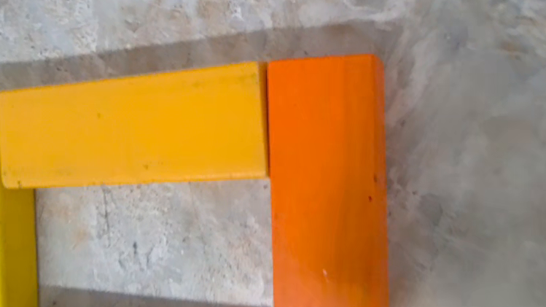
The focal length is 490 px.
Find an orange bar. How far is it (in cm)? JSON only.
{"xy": [323, 95], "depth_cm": 12.7}
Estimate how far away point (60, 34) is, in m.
0.171
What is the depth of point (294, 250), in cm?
13.0
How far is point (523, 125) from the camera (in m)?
0.128
